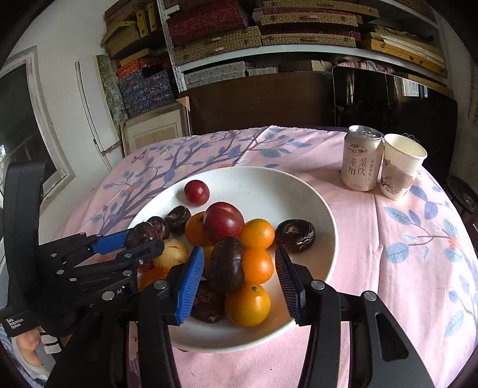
Input: Hooking the drink can at x=362, y=142 and towing it rightward across the picture would take it which way, away from the centre or toward the centre? Format: JSON
Output: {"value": "away from the centre"}
Input: Suppose a detector swapped the horizontal pixel positions of the paper cup at x=397, y=174 and the dark brown fruit at x=296, y=235, with x growing rightward. Would the x-value it gives the paper cup at x=397, y=174 be too small or too large? Format: JSON
Output: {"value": "too small"}
Input: If the photo were cut vertically halfway between the paper cup at x=397, y=174 and the red fruit at x=196, y=192, would the red fruit at x=196, y=192 be on the left or right piece? Format: JSON
Output: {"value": "left"}
Input: Should a planner that only sees the right half of the picture be able to grasp the drink can at x=362, y=142? Format: JSON
Output: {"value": "yes"}
Input: If the dark brown fruit at x=296, y=235 rolls and bumps the red fruit at x=196, y=192, does the red fruit at x=196, y=192 get pushed right or left as the camera sees it? Format: JSON
Output: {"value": "left"}
